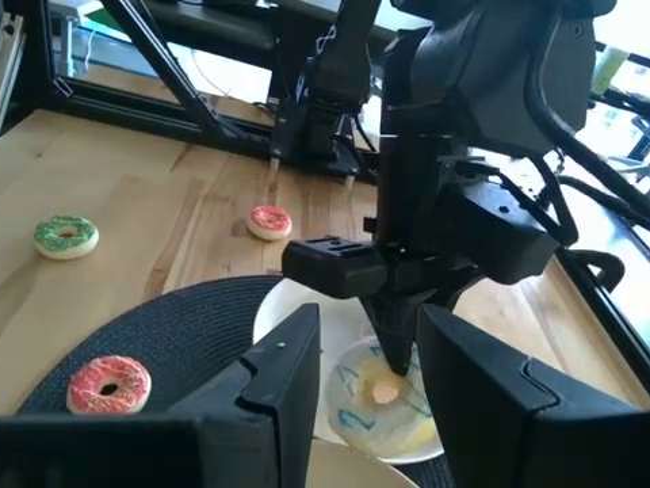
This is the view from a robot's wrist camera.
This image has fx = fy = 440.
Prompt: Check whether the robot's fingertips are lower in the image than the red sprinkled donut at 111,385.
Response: No.

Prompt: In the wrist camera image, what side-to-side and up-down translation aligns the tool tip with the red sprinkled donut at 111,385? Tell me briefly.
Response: I'd say 0.161 metres left and 0.136 metres down.

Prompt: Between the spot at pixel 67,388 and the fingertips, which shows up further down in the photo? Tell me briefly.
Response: The spot at pixel 67,388 is further down in the photo.

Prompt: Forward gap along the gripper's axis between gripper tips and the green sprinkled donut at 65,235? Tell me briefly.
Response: 0.268 metres.

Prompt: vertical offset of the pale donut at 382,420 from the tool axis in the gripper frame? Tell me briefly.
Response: It's 0.165 metres down.

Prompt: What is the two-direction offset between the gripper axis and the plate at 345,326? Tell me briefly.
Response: The offset is 0.000 metres left and 0.158 metres down.

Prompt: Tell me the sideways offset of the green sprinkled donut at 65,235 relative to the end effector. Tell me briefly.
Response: 0.249 metres left.

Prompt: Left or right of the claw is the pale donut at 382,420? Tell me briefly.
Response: From what I can see, right.

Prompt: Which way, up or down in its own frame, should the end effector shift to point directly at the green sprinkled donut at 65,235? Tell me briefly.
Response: It's down.

